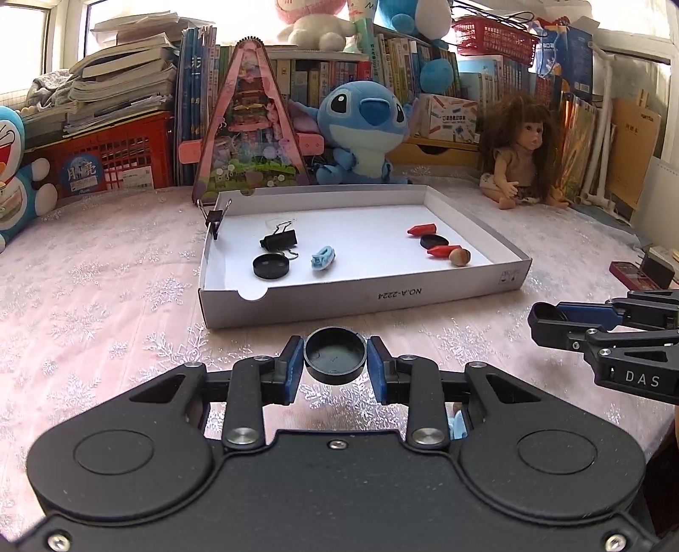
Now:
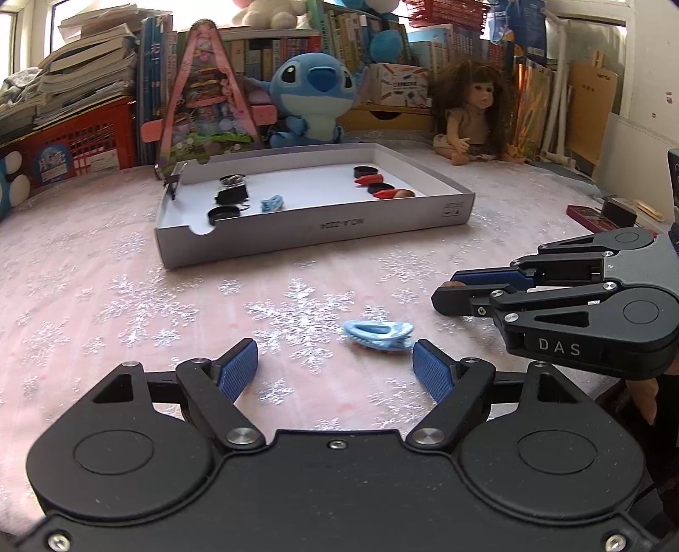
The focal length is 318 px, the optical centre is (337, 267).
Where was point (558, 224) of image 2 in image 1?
[603, 286]
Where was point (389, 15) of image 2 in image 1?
[439, 42]
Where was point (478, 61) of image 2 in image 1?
[529, 98]
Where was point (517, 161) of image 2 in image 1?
[561, 205]
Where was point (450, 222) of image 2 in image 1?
[504, 288]
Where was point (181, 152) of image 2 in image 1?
[221, 178]
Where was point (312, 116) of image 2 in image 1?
[361, 150]
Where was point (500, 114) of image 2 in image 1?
[547, 155]
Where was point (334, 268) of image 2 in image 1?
[392, 346]
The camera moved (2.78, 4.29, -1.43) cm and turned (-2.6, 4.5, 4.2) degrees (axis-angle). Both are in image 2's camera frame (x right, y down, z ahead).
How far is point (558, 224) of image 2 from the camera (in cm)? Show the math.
Match in image 1: (603, 286)
Lens distortion: too large to triangulate
Depth by eye ~ 34.7 cm
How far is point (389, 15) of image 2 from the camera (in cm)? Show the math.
Match in image 1: (439, 42)
Lens distortion: too large to triangulate
Depth by eye ~ 58.0 cm
